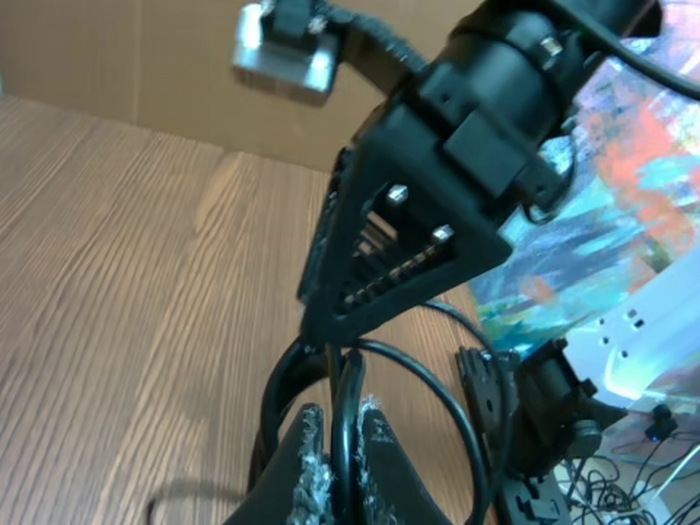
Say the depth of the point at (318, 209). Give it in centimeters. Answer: It's roughly 79.4 centimeters from the lens.
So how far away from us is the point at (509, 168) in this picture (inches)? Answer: Roughly 6.3 inches from the viewpoint.
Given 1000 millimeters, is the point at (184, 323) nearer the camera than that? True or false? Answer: true
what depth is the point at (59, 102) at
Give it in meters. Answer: Maybe 0.794 meters.
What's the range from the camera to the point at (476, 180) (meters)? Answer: 0.160 meters, roughly.
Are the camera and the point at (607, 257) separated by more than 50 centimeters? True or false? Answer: true
